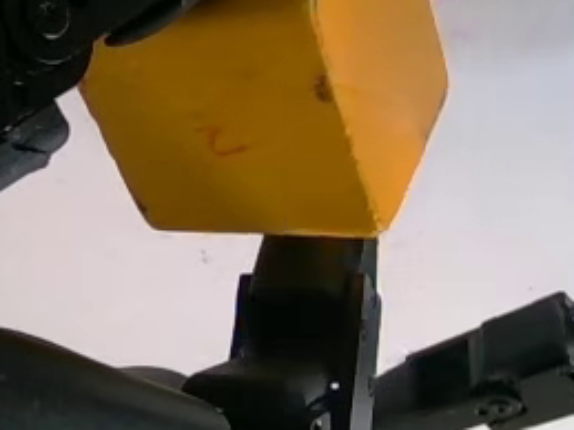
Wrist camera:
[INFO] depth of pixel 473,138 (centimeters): 28.7
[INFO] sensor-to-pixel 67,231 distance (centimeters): 36.6
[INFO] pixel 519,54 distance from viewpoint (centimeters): 25.7
